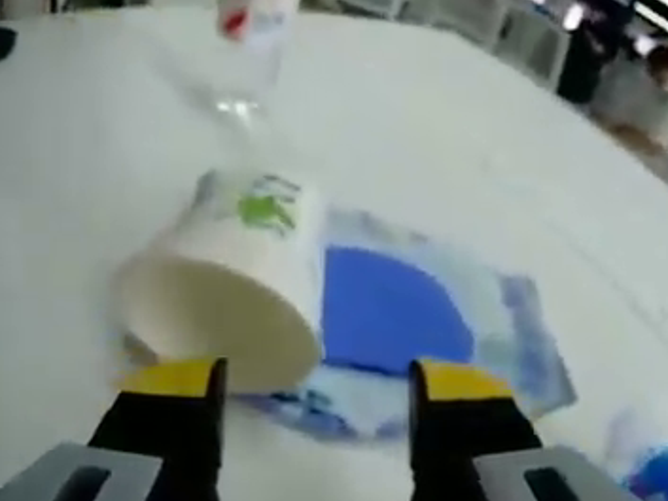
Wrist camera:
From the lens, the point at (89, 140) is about 23.3 centimeters away.
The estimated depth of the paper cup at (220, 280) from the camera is 11.7 centimeters.
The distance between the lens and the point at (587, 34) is 155.8 centimeters.
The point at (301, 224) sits 14.7 centimeters from the camera.
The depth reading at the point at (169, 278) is 11.8 centimeters.
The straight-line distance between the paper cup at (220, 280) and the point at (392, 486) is 11.5 centimeters.
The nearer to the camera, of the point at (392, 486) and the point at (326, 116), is the point at (392, 486).
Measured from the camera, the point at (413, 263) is 23.1 centimeters away.
